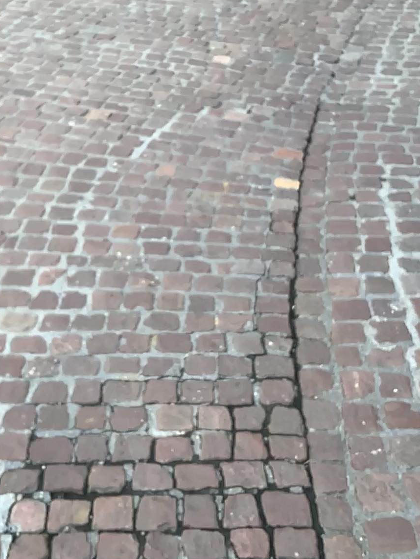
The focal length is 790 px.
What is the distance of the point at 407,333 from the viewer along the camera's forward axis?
2306mm

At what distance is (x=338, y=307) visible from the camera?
2419 millimetres

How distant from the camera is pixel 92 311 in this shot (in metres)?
2.38

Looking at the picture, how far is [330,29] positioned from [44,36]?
165cm

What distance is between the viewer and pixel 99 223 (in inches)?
109

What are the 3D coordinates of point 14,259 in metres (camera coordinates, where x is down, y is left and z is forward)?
(-0.06, 0.64, 2.58)

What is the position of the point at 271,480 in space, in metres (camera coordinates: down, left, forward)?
(0.46, -0.14, 1.89)

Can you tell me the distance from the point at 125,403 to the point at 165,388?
0.12 m

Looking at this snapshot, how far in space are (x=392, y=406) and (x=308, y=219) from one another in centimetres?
94

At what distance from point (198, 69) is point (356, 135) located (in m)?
1.02

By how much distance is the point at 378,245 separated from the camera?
2.68 m

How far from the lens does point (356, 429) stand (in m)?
2.02

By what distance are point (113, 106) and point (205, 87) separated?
494mm

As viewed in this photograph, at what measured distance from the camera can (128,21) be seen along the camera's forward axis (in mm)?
4580

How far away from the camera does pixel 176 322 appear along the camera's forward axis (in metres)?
2.35

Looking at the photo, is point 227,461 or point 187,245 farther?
point 187,245

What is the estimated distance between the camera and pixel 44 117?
348 cm

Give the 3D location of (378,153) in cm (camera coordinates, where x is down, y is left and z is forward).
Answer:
(-52, -69, 325)

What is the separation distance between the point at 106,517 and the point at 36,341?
0.65m
